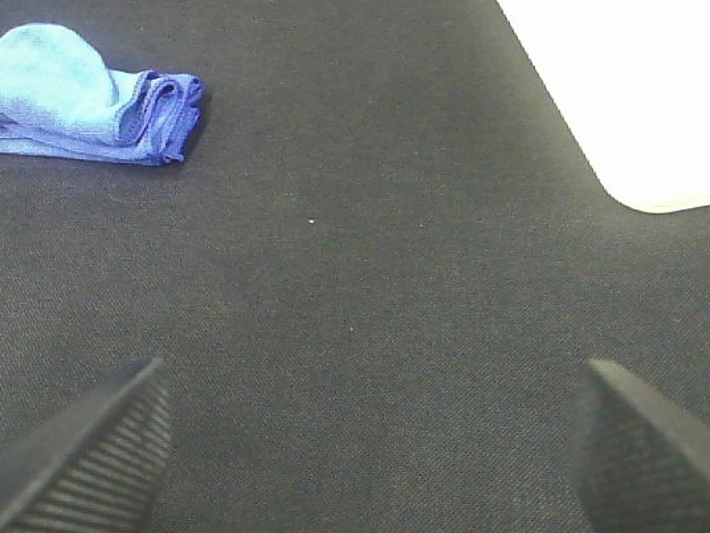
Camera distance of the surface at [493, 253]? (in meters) It's roughly 0.42m from the lens.
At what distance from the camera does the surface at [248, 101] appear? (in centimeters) 53cm or so.
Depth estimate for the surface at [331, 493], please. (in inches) About 13in.
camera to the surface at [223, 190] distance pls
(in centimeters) Roughly 48cm.
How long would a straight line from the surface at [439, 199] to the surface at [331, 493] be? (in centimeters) It's about 21cm.
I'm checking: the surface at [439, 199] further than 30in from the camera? no
